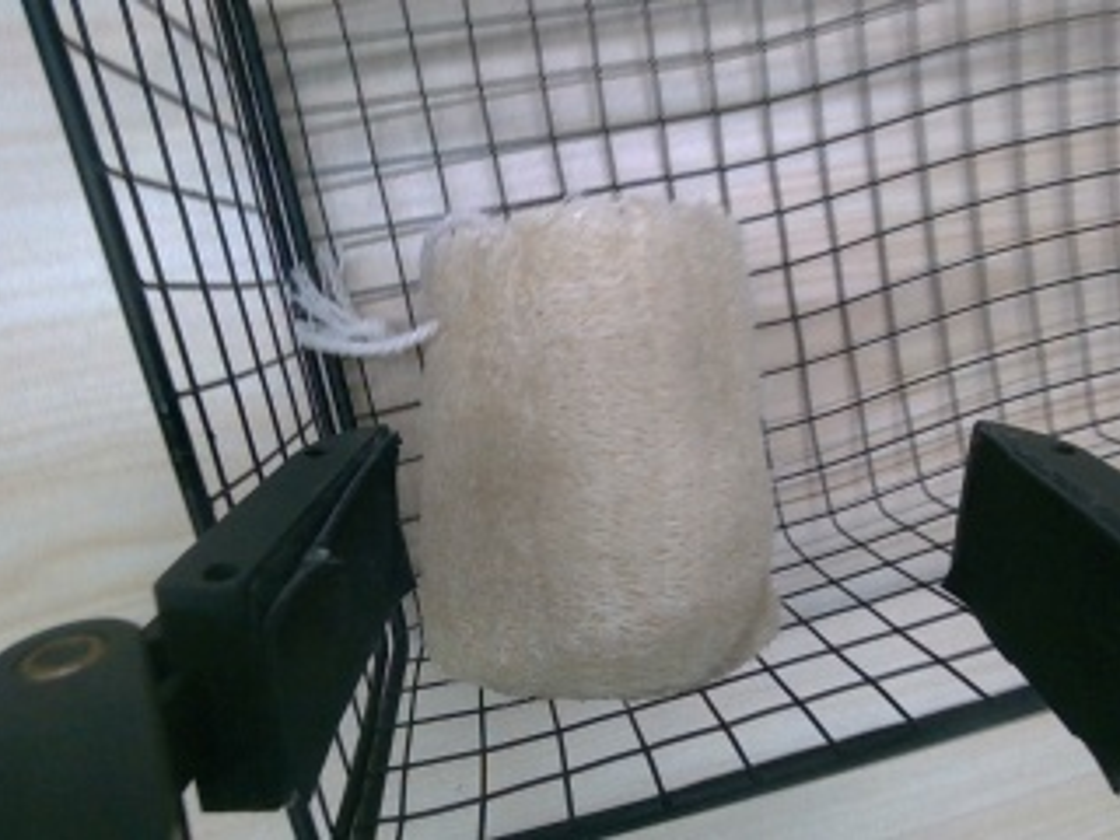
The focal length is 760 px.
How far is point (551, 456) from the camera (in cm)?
11.7
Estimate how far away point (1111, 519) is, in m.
0.073
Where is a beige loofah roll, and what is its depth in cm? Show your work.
Pixel: (593, 537)
Opposite edges: (580, 200), (599, 694)
Apparent size = sqrt((599 - 580)^2 + (694 - 200)^2) = 494 px
Actual size ≈ 7.7 cm
Depth = focal length * actual size / apparent size = 760 * 7.7 / 494 = 11.8 cm
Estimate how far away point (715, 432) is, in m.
0.123
